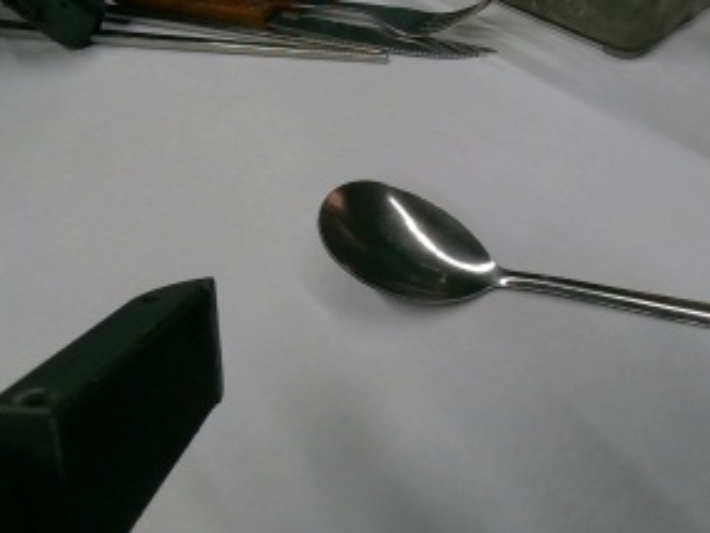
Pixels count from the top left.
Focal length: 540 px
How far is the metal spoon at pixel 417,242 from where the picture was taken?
146 millimetres

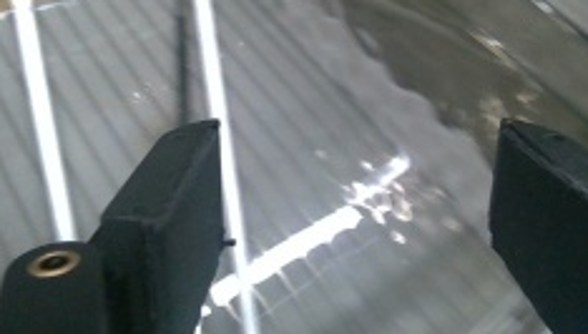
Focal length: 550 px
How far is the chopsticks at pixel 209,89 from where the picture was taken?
232 millimetres

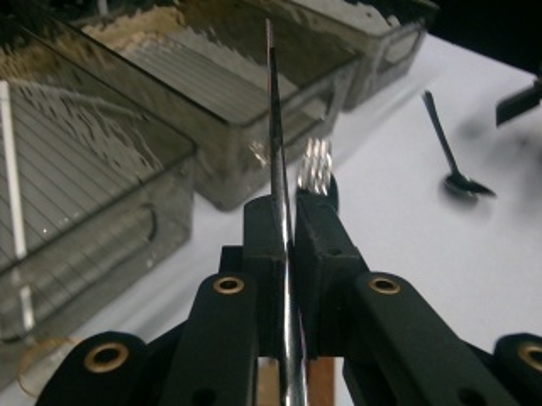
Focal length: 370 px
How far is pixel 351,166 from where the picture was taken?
321 millimetres

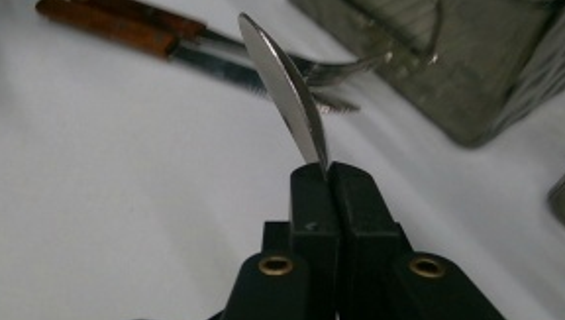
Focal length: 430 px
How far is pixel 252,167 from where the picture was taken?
191 millimetres

